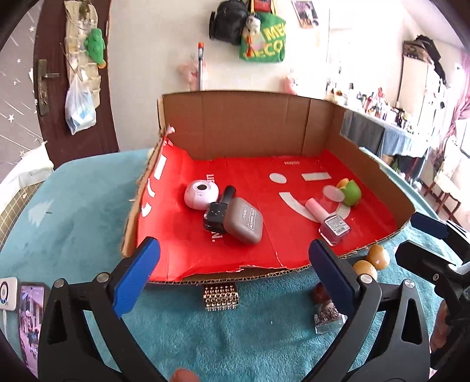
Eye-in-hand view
Prompt: Suppose someone insists the studded metallic block seen at <220, 297> is not closer to the camera than the pale round gadget. Are they wrong or right?
Response: wrong

Prompt: If the photo were read like a map with north at the top, which of the pale round gadget or the studded metallic block seen at <220, 297> would be further north?
Response: the pale round gadget

Prompt: Would the camera flash's light be weaker by the time it reached the studded metallic block seen at <220, 297> than at the pale round gadget?
Response: no

Prompt: If the picture were flipped upside down, would the studded metallic block seen at <220, 297> be above the pale round gadget?
Response: yes

